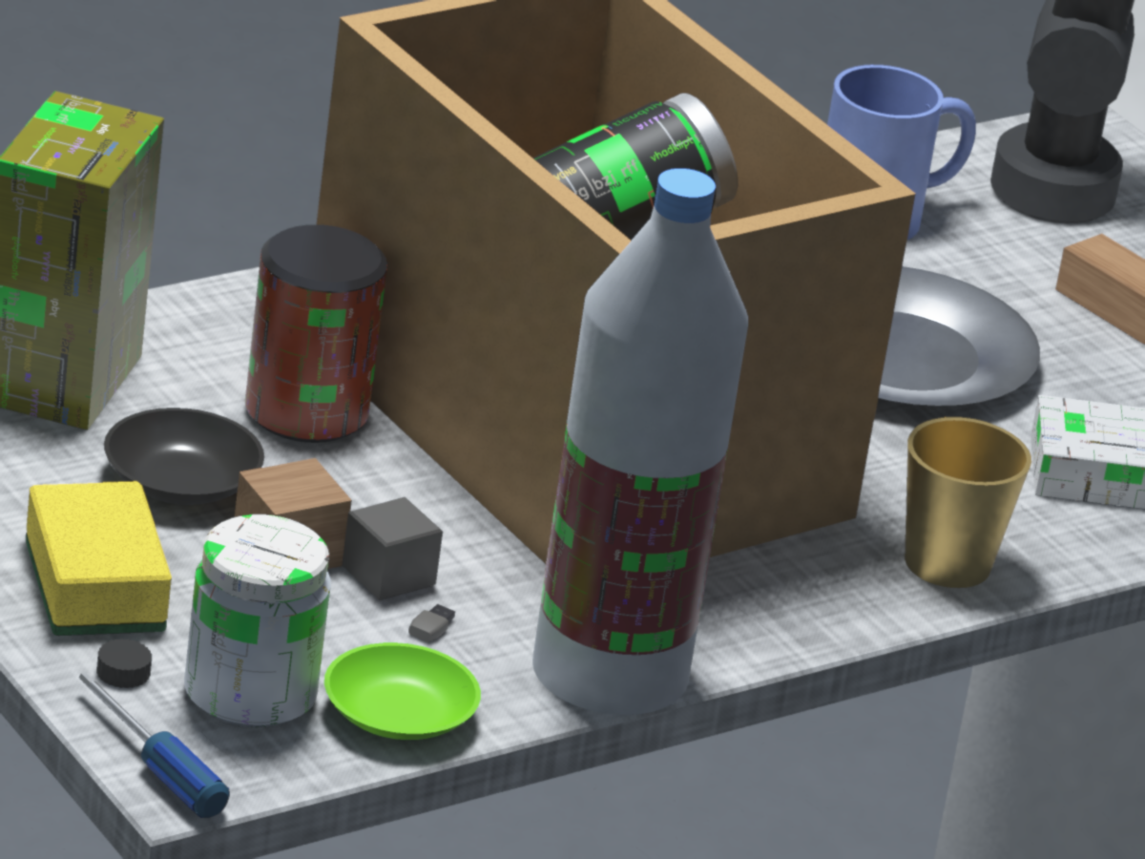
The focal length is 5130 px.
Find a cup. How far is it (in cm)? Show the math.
Pixel: (960, 498)
Opposite edges: (964, 587), (970, 419)
Span in pixels = √((970 − 964)² + (587 − 419)²) = 168 px
Physical span ≈ 9.8 cm
Depth = focal length × physical span / span in pixels = 5130 × 9.8 / 168 = 299.3 cm
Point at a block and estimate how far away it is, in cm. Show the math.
Pixel: (392, 548)
Opposite edges: (343, 561), (442, 534)
Span in pixels = √((442 − 343)² + (561 − 534)²) = 103 px
Physical span ≈ 6.1 cm
Depth = focal length × physical span / span in pixels = 5130 × 6.1 / 103 = 303.8 cm
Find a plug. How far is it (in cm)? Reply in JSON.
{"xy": [431, 623], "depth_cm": 285.5}
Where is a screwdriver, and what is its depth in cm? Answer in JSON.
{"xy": [172, 762], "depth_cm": 269.3}
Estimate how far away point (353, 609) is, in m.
2.872
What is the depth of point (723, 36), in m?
5.243
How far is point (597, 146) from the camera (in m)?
2.950
